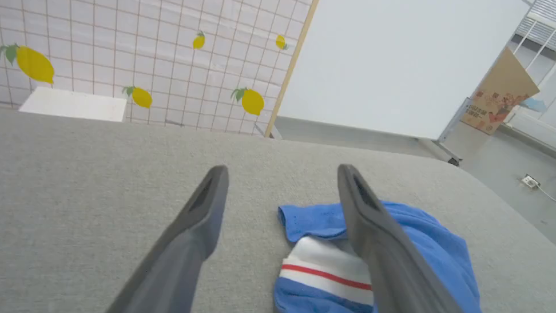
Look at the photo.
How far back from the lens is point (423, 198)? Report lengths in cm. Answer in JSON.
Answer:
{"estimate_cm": 44.9}
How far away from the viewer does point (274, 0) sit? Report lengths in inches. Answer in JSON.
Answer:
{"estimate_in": 28.7}
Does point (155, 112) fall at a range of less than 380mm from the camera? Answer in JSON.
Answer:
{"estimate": false}
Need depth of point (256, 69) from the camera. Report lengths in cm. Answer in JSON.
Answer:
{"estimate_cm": 82.9}
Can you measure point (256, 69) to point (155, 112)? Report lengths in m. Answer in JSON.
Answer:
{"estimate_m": 0.320}
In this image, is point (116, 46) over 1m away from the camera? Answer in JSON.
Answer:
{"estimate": false}
